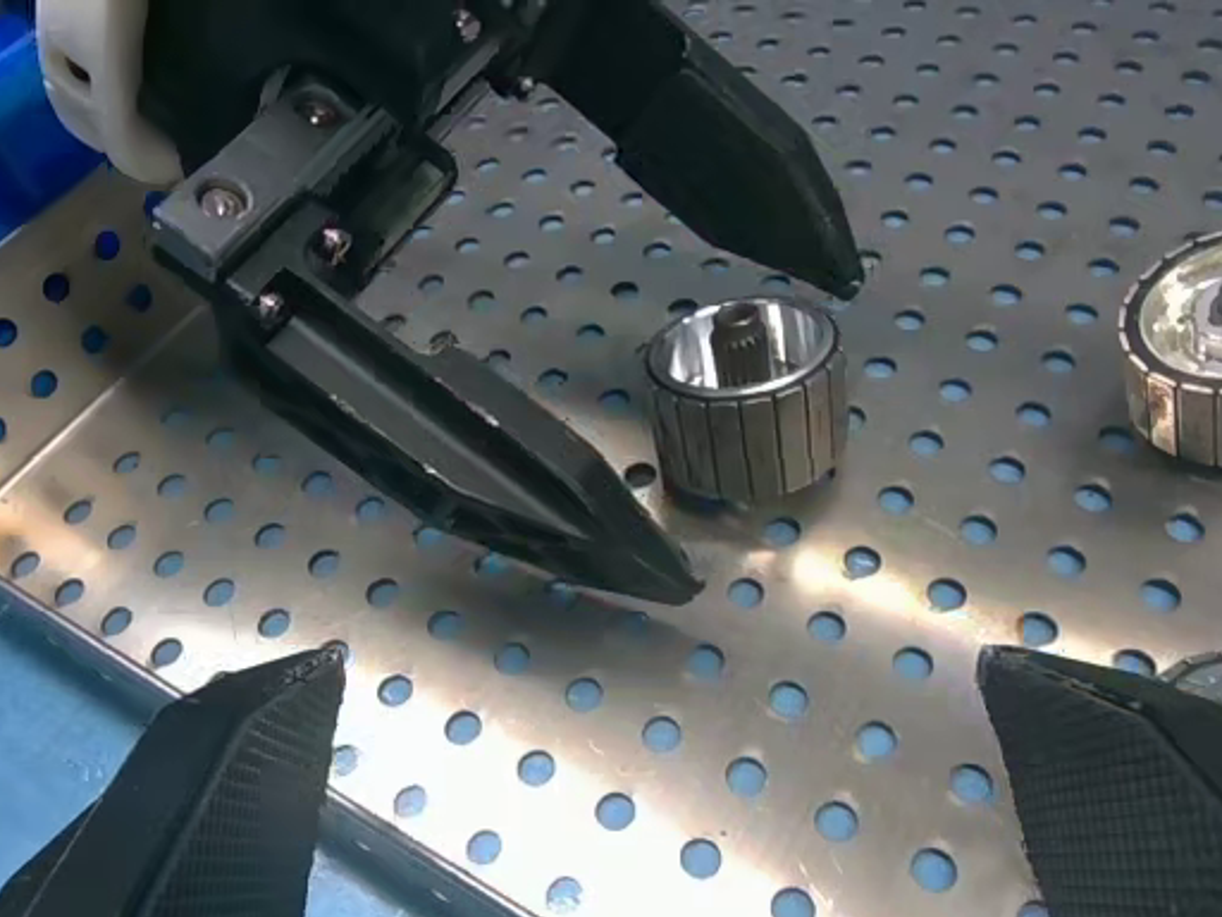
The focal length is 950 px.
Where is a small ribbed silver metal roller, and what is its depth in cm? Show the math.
Location: (748, 371)
Edges: (739, 302), (760, 501)
Span in the image = sqrt((760 - 739)**2 + (501 - 302)**2) = 200 px
Actual span ~ 3.8 cm
Distance from the camera = focal length * actual span / span in the image = 950 * 3.8 / 200 = 18.1 cm
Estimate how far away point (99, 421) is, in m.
0.23
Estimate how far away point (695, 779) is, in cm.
15.8
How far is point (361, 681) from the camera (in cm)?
17.6
